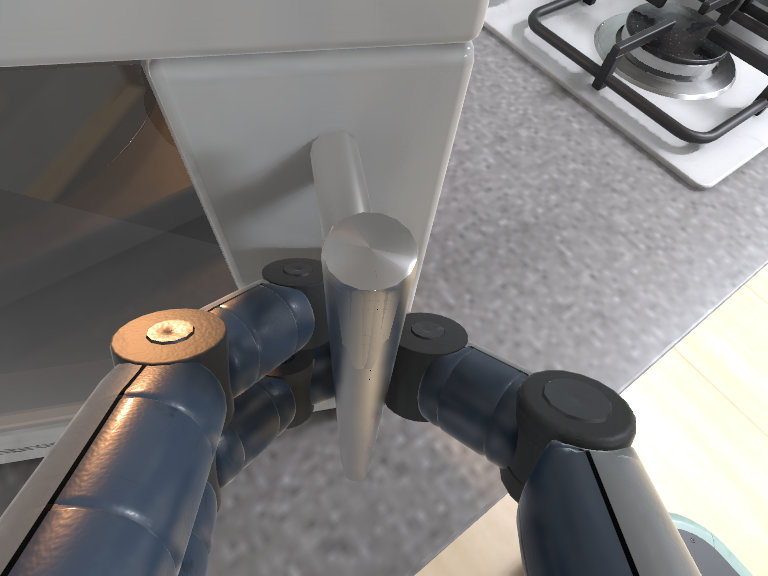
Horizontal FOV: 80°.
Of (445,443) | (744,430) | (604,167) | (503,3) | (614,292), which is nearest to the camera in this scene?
(445,443)

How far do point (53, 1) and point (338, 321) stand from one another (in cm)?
5.6

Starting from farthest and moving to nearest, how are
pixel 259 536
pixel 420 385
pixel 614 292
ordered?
pixel 614 292, pixel 259 536, pixel 420 385

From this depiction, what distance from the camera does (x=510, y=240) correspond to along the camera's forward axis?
340mm

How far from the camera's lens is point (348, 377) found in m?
0.081

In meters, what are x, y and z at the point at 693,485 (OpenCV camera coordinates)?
(0.769, 0.491, 1.140)

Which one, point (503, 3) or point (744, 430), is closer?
point (503, 3)

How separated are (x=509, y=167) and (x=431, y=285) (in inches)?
5.30

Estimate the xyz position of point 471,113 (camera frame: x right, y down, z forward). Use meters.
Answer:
(0.078, -0.155, 0.407)

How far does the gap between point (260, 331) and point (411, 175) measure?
47 mm

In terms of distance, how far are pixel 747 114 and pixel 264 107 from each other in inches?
18.73

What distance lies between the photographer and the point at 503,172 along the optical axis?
37.4cm

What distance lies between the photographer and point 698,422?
48.06 inches

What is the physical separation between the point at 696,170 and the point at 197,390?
440 mm

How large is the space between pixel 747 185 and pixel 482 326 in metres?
0.276

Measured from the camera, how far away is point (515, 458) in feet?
0.278

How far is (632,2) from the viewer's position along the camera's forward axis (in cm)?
50.6

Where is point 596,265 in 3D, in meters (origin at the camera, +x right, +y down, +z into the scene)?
(0.155, -0.016, 0.334)

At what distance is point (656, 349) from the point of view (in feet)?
0.995

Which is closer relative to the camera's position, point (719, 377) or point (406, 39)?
point (406, 39)

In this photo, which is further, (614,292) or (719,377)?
(719,377)

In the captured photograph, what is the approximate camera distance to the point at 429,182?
105mm

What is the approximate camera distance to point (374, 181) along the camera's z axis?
0.332ft
